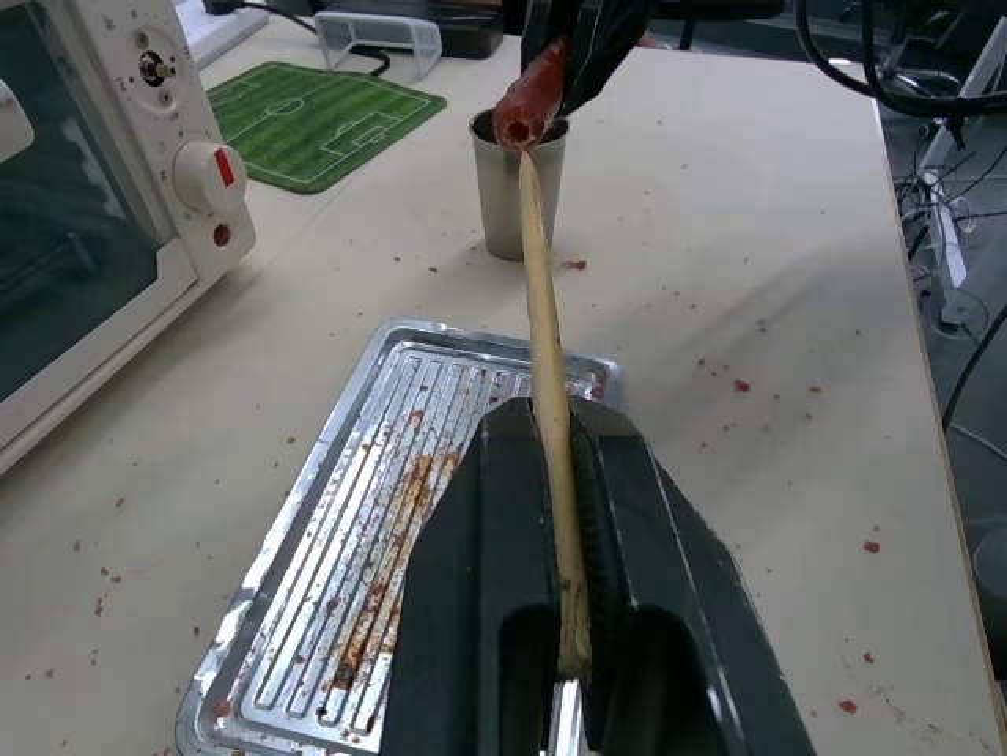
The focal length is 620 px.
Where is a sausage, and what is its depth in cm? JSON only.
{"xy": [526, 111], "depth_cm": 16.5}
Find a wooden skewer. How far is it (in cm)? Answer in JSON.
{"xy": [546, 353], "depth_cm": 9.7}
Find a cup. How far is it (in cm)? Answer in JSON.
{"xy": [497, 164], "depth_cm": 36.4}
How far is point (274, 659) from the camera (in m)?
0.23
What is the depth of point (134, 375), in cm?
34.6
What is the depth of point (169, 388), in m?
0.34
